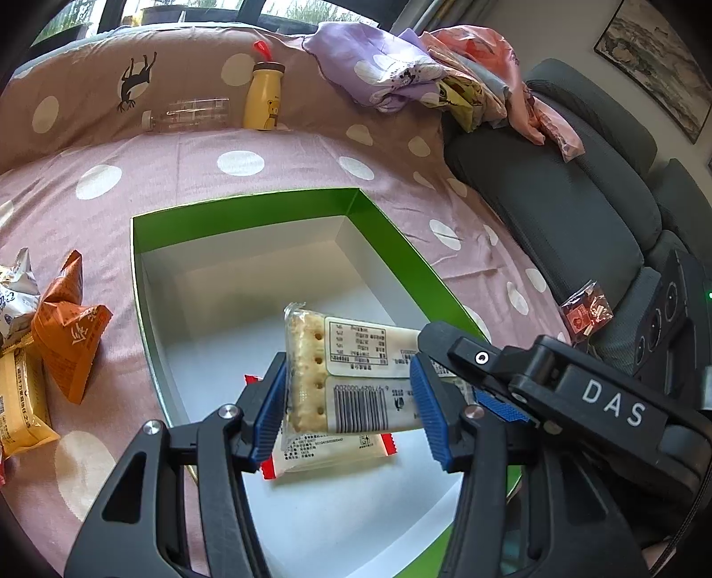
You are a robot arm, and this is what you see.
What depth would a depth sensor at the camera report for the surface at x=390, y=292?
approx. 10.3 in
What depth would a depth sensor at the camera report for the surface at x=446, y=265?
approx. 15.2 in
What depth would a depth sensor at the camera report for the surface at x=269, y=486?
approx. 5.4 in
What depth would a depth sensor at the camera report for the surface at x=468, y=230?
approx. 20.2 in
What depth would a depth sensor at the camera report for the surface at x=207, y=377?
approx. 6.5 in
What depth would a depth sensor at the camera report for the surface at x=145, y=267?
approx. 6.6 in
Distance from the surface at x=269, y=486 to the surface at x=145, y=267?
approx. 7.3 in
